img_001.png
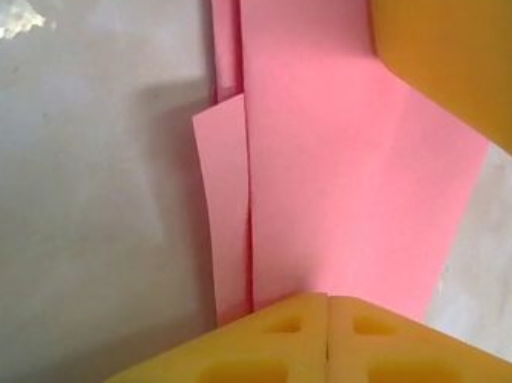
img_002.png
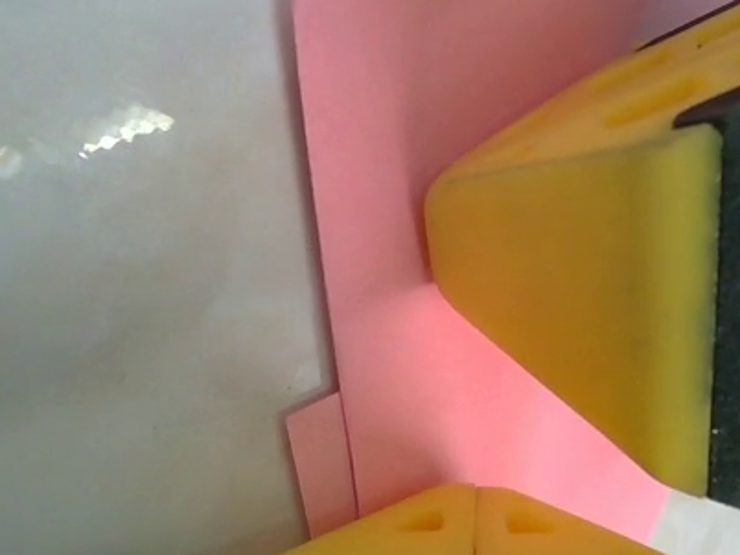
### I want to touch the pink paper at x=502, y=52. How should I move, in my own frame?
3 millimeters to the right, then 54 millimeters up, then 28 millimeters forward

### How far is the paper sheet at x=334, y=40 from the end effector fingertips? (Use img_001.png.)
45 millimeters

